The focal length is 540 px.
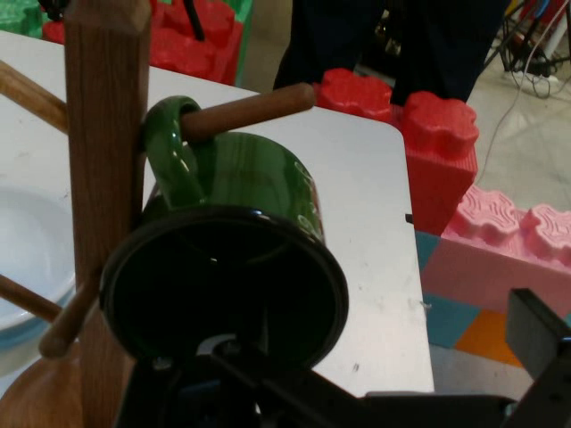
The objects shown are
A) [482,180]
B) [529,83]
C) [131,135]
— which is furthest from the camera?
[529,83]

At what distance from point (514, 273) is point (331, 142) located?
555 mm

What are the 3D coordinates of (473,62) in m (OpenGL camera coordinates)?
(0.328, 0.265, -0.951)

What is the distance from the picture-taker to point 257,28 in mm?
2094

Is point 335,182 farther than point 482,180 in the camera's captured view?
No

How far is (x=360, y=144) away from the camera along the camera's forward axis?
0.715 m

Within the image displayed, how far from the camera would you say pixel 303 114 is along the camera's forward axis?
734 mm

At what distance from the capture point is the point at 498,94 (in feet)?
7.745

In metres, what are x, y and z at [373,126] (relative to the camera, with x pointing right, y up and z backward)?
(0.122, 0.123, -0.755)

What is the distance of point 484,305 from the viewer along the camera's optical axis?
44.40 inches

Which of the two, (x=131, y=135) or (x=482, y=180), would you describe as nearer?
(x=131, y=135)

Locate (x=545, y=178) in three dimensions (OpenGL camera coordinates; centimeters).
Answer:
(93.4, 12.7, -196.0)

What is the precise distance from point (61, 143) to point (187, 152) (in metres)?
0.446

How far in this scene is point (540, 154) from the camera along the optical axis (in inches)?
81.73

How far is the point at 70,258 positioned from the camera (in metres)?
0.436

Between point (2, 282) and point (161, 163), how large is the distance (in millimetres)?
134

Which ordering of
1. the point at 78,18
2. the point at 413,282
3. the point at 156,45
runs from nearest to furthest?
the point at 78,18 < the point at 413,282 < the point at 156,45

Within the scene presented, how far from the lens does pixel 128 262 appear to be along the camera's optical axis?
19.5 cm

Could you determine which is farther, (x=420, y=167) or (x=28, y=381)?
(x=420, y=167)

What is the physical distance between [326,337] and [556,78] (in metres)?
2.796

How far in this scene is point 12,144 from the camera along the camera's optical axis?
567mm

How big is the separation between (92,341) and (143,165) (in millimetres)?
116

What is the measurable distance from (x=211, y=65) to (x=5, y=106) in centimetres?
40.2
